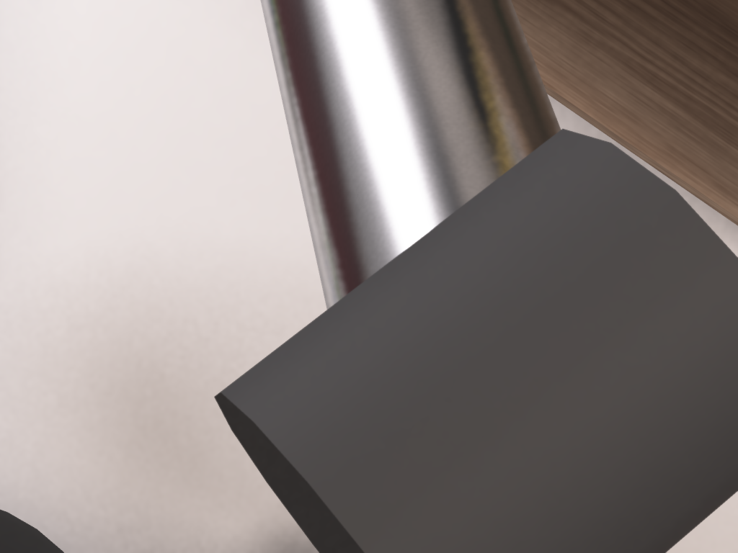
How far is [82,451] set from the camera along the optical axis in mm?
731

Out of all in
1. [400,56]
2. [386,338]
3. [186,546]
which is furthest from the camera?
[186,546]

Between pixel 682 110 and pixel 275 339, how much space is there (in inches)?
8.93

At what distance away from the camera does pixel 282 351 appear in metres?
0.228

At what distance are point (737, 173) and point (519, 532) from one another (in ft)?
1.928

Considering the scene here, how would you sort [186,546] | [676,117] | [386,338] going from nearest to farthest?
[386,338] < [186,546] < [676,117]

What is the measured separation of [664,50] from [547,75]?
0.060 m

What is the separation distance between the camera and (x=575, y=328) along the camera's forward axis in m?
0.215

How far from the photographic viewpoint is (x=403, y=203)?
24.3 cm

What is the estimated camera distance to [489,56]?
10.46 inches

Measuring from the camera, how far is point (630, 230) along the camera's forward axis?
8.62 inches

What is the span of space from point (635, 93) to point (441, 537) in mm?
600

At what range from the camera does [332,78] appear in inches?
10.55

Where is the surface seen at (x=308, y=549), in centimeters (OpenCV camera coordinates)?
(-2.7, 12.3, 72.0)

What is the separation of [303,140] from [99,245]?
503 mm

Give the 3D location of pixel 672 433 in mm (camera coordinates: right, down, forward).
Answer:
(41, 21, 216)

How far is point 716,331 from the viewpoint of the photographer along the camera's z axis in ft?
0.713

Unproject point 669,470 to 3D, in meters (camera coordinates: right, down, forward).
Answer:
(0.041, 0.026, 0.219)

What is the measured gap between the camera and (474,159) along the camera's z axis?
0.246m

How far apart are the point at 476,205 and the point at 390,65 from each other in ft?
0.126

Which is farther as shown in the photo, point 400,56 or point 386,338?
point 400,56

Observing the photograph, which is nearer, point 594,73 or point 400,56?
point 400,56

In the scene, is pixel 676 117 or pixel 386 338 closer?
pixel 386 338
